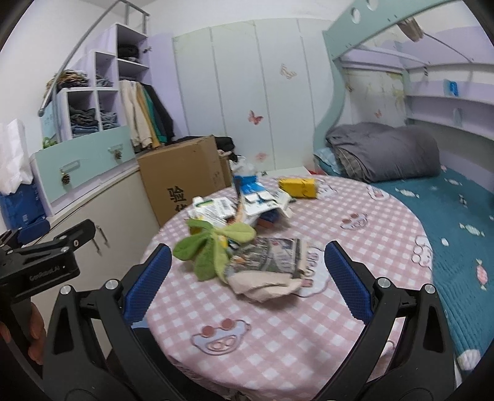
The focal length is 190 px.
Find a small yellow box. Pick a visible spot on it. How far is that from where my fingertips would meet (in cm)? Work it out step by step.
Where the fingertips would meet: at (249, 242), depth ≈ 12.9 cm
Small yellow box: at (295, 187), depth ≈ 43.2 cm
Forward = object depth − fingertip depth = 43.2 − 12.9 = 30.3 cm
Right of the fingertips ≈ 10.9 cm
Down from the fingertips ≈ -4.2 cm
Straight-line distance = √(forward² + right² + down²) = √(30.3² + 10.9² + (-4.2)²) = 32.5 cm
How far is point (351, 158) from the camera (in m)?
1.05
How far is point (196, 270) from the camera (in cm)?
24.5
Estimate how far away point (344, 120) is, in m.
1.50
